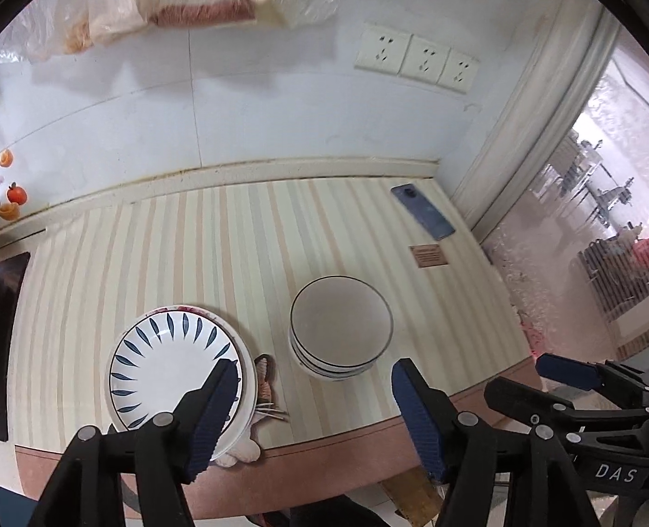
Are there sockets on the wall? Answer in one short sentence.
Yes, there are sockets on the wall.
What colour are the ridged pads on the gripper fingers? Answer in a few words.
Dark blue.
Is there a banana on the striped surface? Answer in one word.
No
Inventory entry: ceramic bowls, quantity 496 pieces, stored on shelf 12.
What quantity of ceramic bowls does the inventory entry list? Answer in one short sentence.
The entry lists 496 pieces.
Which one is deeper in the image, the point at 497,435 or the point at 94,209?
the point at 94,209
Find the depth of the point at 521,248.
54.4 cm
distance camera the blue-leaf plate seen at 168,366
30.4 cm
